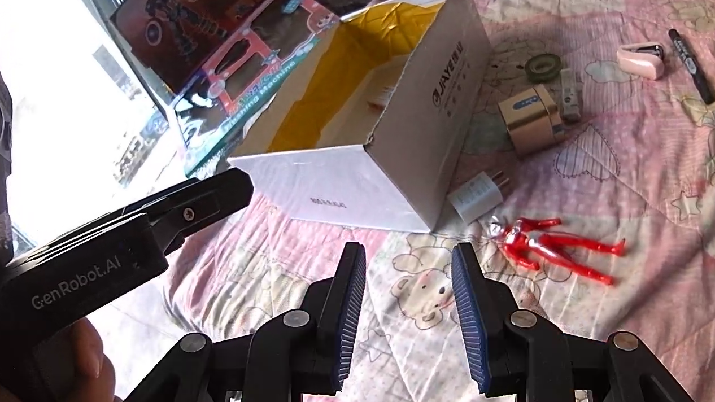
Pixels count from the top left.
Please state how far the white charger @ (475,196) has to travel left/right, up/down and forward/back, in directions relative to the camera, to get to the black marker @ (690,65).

Right by 24 centimetres, then up by 13 centimetres, then back by 3 centimetres

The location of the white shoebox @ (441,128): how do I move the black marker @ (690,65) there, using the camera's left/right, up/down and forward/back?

Left by 27 centimetres, then down by 7 centimetres, then forward by 7 centimetres

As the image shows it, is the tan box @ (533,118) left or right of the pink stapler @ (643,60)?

Left

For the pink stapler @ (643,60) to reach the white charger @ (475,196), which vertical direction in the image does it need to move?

Down

